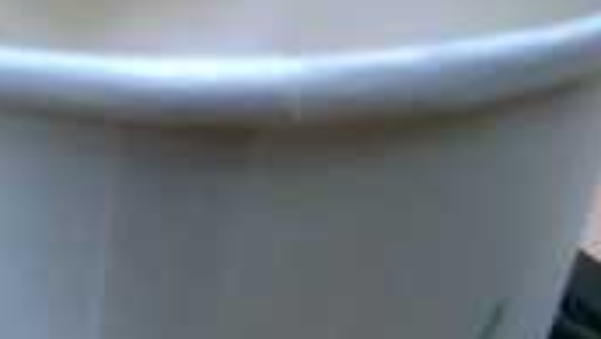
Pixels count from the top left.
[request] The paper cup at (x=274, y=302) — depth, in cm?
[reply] 5.0 cm
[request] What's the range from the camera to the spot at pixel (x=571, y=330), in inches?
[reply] 3.1 in
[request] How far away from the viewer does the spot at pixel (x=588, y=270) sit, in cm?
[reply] 8.7 cm
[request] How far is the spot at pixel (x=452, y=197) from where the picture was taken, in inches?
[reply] 1.9 in
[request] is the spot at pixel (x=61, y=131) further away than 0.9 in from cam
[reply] yes
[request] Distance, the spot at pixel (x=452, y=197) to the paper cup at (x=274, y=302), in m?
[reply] 0.013 m
